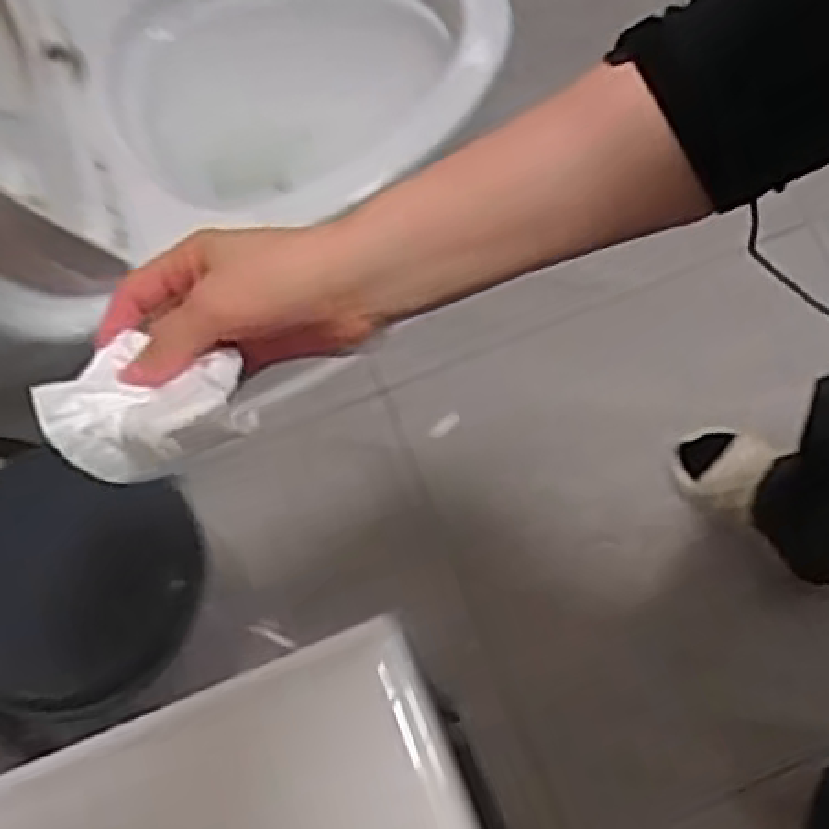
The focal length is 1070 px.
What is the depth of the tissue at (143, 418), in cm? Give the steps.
Edges: (56, 452), (237, 351)
Physical size ≈ 9.2 cm
Size in pixels = √((237 − 56)² + (452 − 351)²) = 207 px
Distance from the camera = focal length × physical size ÷ size in pixels = 1070 × 9.2 ÷ 207 = 47.6 cm
